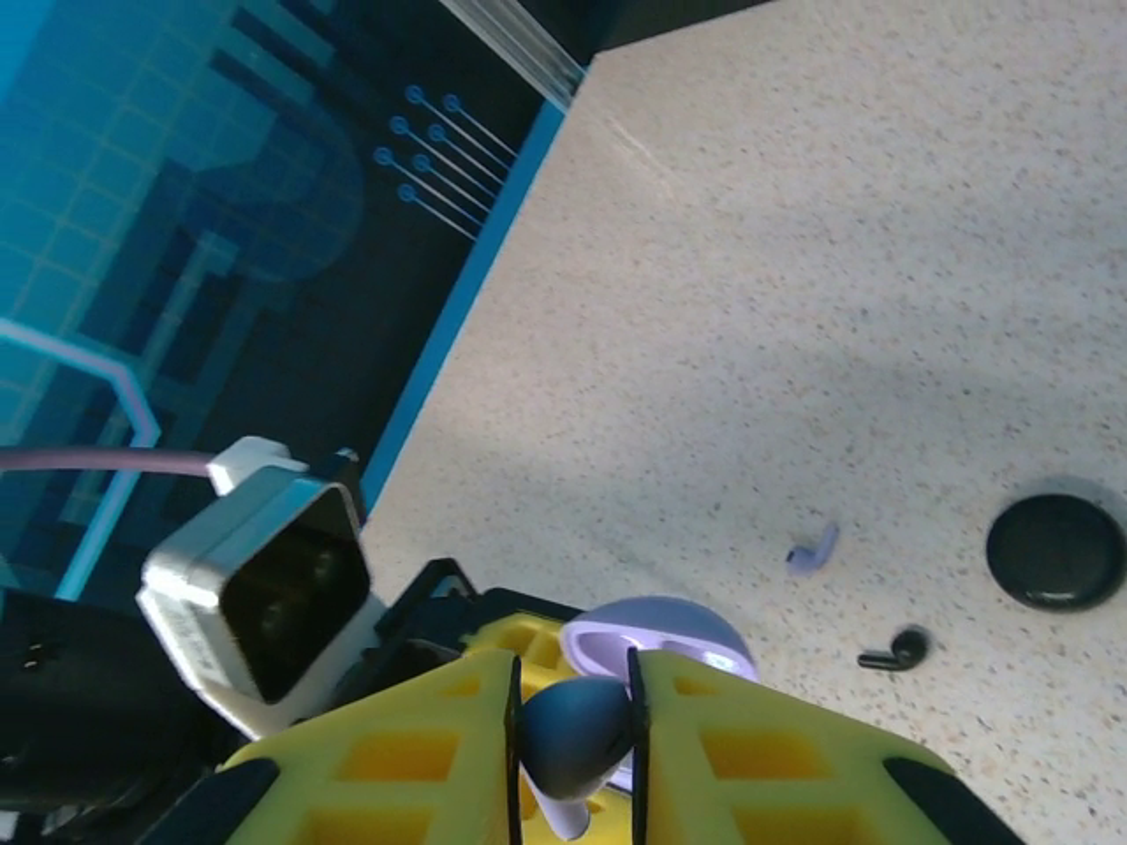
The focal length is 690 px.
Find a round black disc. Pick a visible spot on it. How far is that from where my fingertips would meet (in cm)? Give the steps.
Where the fingertips would meet: pixel (576, 685), depth ~ 9.3 cm
Round black disc: pixel (1053, 546), depth ~ 27.5 cm
Ahead = object depth - fingertip depth = 27.5 - 9.3 = 18.2 cm
Right of the fingertips ~ 19.5 cm
Down from the fingertips ~ 1.3 cm
Straight-line distance = sqrt(ahead**2 + right**2 + down**2) = sqrt(18.2**2 + 19.5**2 + 1.3**2) = 26.7 cm
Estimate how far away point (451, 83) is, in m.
0.743
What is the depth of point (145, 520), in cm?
66.2
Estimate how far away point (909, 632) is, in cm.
31.4
